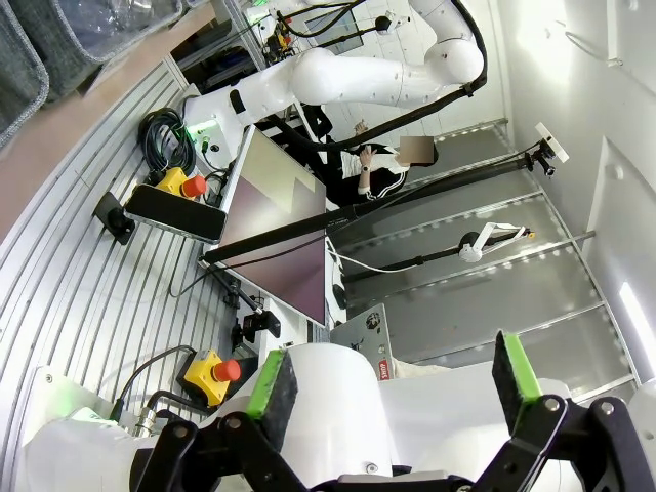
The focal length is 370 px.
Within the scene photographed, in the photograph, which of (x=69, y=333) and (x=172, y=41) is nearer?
(x=69, y=333)

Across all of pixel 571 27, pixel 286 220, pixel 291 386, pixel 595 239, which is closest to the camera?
pixel 291 386

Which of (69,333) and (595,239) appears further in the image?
(595,239)

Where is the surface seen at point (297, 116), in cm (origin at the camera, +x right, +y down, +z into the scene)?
(-17.4, -76.6, 199.8)

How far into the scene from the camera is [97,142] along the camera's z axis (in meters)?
0.55

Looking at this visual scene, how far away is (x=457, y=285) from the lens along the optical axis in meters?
2.90

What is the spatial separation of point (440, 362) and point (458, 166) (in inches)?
79.00

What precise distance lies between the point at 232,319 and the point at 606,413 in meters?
0.82

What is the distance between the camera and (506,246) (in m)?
2.89

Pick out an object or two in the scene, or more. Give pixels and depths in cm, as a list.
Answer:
- dark monitor (291, 275): 92.5 cm

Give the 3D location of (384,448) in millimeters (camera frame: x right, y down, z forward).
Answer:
(40, 140, 238)

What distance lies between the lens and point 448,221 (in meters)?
3.21

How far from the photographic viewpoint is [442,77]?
685mm

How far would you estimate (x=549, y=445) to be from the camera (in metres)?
0.07

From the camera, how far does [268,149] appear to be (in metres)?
1.13

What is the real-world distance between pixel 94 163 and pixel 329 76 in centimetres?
48.0

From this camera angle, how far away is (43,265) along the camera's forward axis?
0.40 meters

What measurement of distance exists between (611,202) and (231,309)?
254.7 cm
